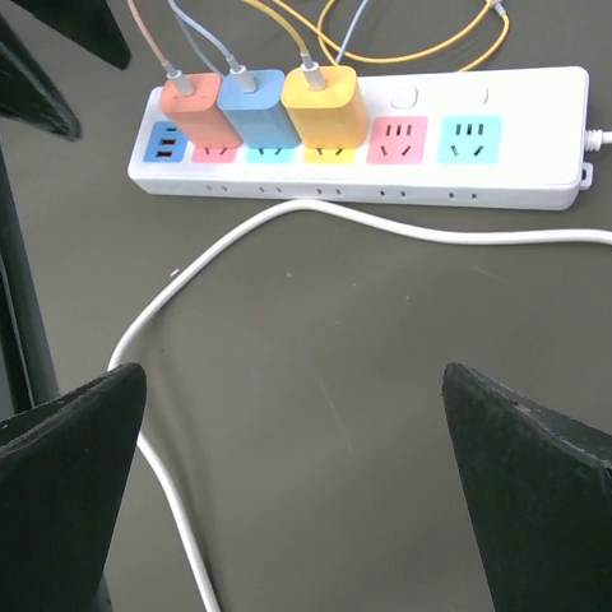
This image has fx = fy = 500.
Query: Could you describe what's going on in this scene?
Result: A white power strip with colourful sockets lies on a dark grey surface, with three charger plugs in orange, blue and yellow pushed into it. Thin cables run from the chargers, and a thick white cord curves across the surface. Dark gripper fingers show at the edges of the view.
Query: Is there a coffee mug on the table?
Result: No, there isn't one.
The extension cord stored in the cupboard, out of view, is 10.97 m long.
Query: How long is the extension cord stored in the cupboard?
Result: The extension cord in the cupboard is 10.97 m long.
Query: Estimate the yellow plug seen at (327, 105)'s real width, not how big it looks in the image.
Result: 0.046 m
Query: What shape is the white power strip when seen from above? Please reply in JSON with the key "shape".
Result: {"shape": "long rectangle with rounded corners"}
